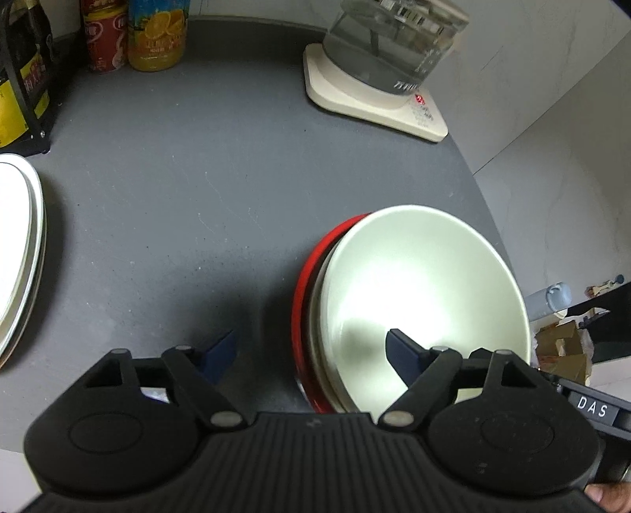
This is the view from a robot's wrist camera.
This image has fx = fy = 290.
Tell me how far it is between the spot at pixel (290, 351) and the spot at pixel (499, 96). Report lengths in millimeters. No need to be exact. Leave out the unit.
Answer:
801
Is the spot at pixel (76, 156) or the spot at pixel (127, 72) the nearer one?
Answer:
spot at pixel (76, 156)
The spot at pixel (212, 271) nearer to the lens than the spot at pixel (499, 96)? Return a boolean.
Answer:
True
Tell me: the spot at pixel (290, 351) or the spot at pixel (309, 153), which is nearer the camera?
Answer:
spot at pixel (290, 351)
Guess how far the spot at pixel (191, 322) is from the lens. Report lengths in millimeters. No need to be exact. Leave out the unit.
Answer:
217
Estimate the true distance between the spot at pixel (76, 156) and the spot at pixel (191, 322). Report lengths in millimeters. No need to be exact. Leave out the unit.
Answer:
210
